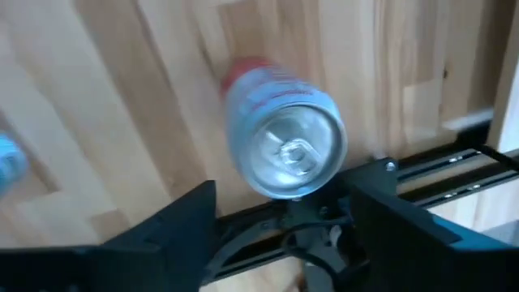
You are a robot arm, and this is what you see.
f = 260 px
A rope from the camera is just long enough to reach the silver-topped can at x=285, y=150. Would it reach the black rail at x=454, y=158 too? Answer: no
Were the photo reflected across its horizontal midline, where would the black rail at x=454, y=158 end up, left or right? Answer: right
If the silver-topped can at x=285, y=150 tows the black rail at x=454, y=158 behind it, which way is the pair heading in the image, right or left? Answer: left
